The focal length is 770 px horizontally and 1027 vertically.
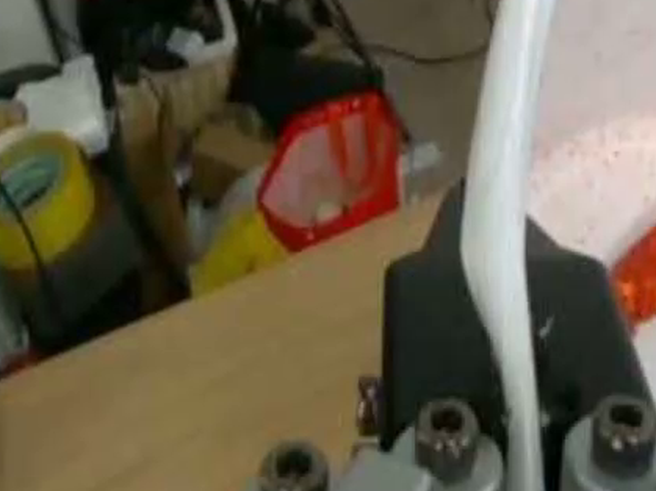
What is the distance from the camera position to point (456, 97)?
204.6 centimetres

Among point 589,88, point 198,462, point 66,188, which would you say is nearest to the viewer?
point 589,88

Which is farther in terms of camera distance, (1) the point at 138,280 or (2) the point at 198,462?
(1) the point at 138,280

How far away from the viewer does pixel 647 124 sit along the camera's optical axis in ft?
0.711

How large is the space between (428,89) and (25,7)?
3.329ft

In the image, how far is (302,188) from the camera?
154.7cm

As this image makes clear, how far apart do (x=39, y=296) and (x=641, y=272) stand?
0.819m

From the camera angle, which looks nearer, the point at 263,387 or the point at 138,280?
the point at 263,387

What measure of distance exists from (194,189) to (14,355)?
0.924 meters

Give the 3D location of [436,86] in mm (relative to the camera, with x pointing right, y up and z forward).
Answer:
(302, 332, 2089)

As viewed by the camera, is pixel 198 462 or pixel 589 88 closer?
pixel 589 88

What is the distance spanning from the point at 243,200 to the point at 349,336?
43.77 inches

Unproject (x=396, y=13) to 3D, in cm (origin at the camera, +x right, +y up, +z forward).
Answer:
(21.6, 54.1, 233.7)

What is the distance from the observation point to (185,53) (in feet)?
6.853

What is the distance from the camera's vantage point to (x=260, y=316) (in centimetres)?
63.9

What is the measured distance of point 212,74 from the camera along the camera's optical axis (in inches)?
80.91

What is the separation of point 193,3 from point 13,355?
1460mm

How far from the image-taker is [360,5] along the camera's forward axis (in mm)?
2387

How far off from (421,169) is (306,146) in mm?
384

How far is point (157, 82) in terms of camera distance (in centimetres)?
201.5

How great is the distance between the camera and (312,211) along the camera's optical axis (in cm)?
156.7

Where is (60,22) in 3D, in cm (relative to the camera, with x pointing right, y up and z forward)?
(-63.9, 40.4, 190.0)

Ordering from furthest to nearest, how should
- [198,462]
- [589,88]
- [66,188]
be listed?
[66,188] → [198,462] → [589,88]
